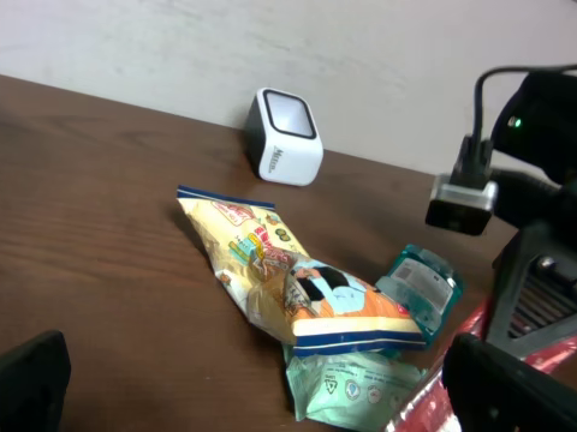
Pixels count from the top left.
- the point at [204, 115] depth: 59.1 cm.
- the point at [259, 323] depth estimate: 29.9 cm.
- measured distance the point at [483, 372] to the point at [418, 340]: 23.1 cm.
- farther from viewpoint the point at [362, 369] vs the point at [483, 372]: The point at [362, 369].
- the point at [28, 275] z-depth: 26.2 cm.
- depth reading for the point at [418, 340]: 29.9 cm.
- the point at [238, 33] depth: 53.6 cm.
